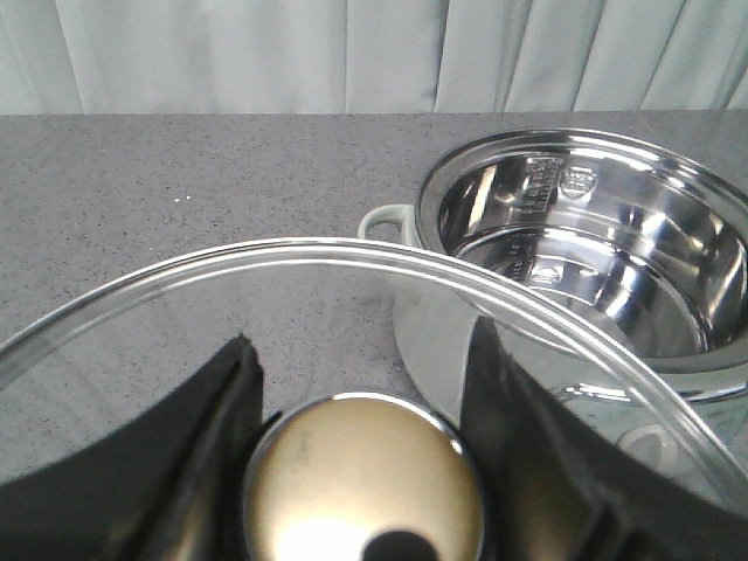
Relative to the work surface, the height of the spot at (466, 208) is 0.095 m.
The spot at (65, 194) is 0.000 m above the work surface.
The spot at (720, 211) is 0.123 m above the work surface.
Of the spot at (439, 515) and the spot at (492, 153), the spot at (439, 515) is higher.
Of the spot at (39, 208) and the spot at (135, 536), the spot at (135, 536) is higher.
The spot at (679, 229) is 0.095 m above the work surface.
